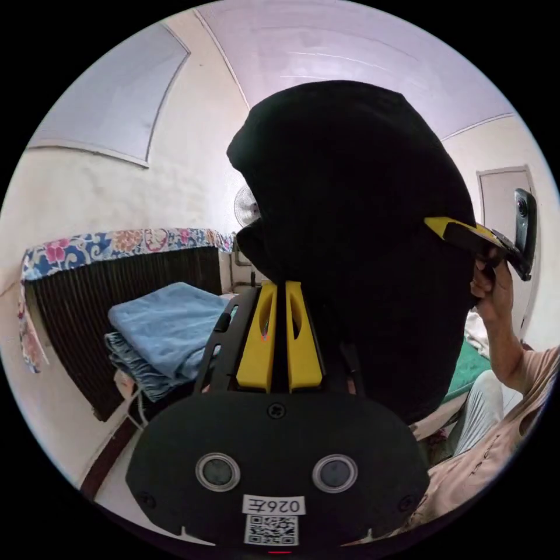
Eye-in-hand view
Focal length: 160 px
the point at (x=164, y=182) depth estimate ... 53.9 centimeters
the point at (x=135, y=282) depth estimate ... 40.8 centimeters
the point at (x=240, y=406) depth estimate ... 4.6 centimeters
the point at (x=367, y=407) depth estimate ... 4.5 centimeters
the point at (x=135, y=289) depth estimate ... 41.0 centimeters
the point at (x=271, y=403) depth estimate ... 4.8 centimeters
